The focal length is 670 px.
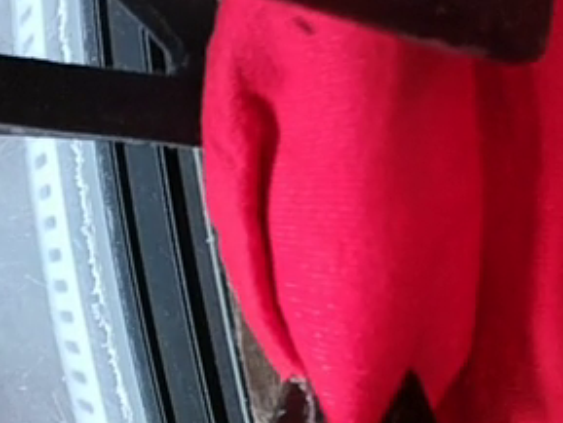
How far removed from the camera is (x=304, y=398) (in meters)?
0.072

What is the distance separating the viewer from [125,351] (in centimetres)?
19.0

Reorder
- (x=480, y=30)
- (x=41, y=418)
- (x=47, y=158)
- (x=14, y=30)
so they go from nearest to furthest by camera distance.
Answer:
(x=480, y=30) → (x=47, y=158) → (x=14, y=30) → (x=41, y=418)

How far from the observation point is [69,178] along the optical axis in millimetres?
202

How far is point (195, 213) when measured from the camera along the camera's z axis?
0.482ft

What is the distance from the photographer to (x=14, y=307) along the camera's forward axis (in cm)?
29.5

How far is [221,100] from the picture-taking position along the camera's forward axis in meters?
0.084

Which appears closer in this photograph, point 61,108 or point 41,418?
point 61,108

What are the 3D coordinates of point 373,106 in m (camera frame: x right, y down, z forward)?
(0.010, -0.011, 0.070)

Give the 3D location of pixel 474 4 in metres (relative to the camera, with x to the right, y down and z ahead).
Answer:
(0.016, -0.017, 0.052)

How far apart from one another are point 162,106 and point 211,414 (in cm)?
9.1

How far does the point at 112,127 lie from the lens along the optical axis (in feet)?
0.291

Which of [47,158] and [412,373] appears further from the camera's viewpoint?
[47,158]

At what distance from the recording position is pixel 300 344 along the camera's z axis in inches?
3.01

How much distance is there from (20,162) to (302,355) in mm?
206

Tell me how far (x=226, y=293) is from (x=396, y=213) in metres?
0.078

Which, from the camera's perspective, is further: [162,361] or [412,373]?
[162,361]

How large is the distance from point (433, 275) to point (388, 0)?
0.127 feet

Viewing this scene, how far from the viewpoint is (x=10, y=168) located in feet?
0.873

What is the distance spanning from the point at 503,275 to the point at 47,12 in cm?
18.0

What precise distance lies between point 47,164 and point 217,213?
0.152 meters

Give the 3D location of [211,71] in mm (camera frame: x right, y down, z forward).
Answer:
(-9, -18, 86)

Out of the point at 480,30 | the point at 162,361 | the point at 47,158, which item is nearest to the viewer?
the point at 480,30
